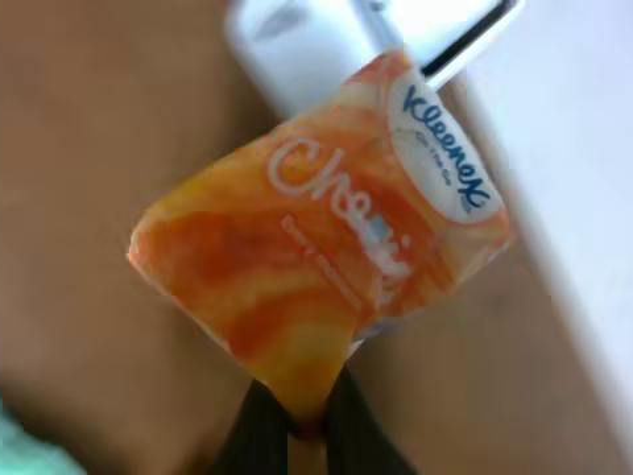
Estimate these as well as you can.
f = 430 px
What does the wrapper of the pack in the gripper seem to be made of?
It seems to be made of thin, flexible plastic film.
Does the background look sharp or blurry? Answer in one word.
Blurry
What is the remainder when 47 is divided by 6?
The remainder is 5.
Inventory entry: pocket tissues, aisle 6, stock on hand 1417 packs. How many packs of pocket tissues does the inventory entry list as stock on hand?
The entry lists 1417 packs on hand.
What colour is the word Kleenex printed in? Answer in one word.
Blue
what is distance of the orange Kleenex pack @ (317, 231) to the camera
8.1 centimetres
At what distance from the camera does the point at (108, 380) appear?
18.0 centimetres
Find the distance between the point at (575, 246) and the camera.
38.6 centimetres
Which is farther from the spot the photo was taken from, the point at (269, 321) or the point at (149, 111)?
The point at (149, 111)
